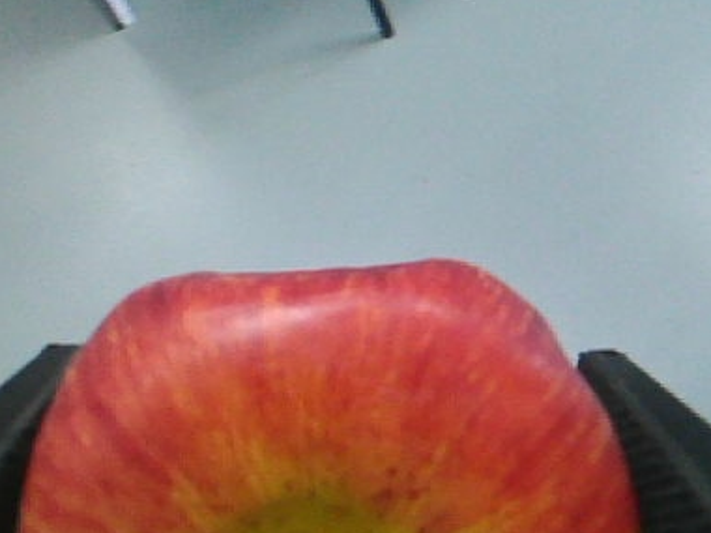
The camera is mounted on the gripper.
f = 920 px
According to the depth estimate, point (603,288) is one thousand one hundred ninety-seven millimetres from the camera.
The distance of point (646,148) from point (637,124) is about forty-one millimetres.
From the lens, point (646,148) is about one thousand two hundred sixty-six millimetres away.
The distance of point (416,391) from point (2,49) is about one thousand five hundred sixty-eight millimetres.
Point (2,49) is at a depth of one thousand four hundred ninety-six millimetres.
